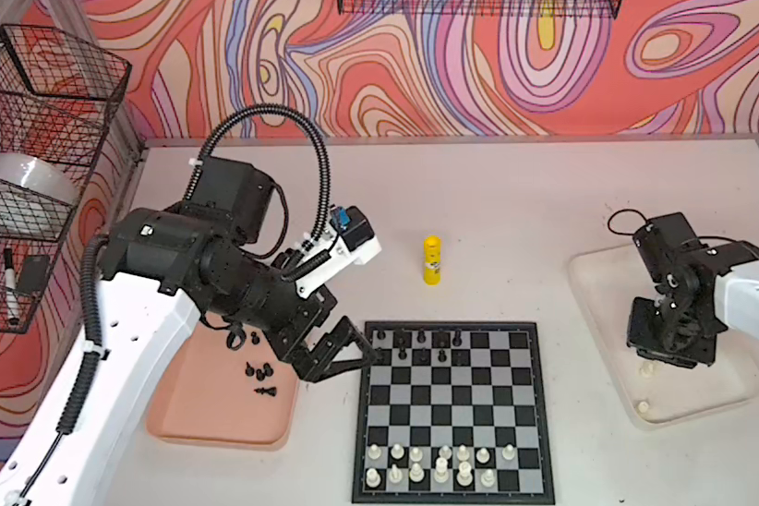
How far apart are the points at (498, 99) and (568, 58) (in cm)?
14.5
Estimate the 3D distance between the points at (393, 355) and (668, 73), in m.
0.682
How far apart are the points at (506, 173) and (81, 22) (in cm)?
74.3
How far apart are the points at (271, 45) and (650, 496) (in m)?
0.873
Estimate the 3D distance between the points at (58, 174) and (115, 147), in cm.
49.8
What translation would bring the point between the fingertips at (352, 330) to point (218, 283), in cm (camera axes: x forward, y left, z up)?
-19.3, 8.1, 7.1
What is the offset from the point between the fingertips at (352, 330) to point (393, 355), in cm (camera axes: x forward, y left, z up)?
22.9, -3.2, -7.7
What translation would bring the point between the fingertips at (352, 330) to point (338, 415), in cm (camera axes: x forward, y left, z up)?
20.3, 4.1, -15.2
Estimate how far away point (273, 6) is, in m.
1.068
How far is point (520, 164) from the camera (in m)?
1.259
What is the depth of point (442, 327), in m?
0.961
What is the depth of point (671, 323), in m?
0.761
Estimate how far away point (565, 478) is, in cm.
85.7
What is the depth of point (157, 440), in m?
0.870
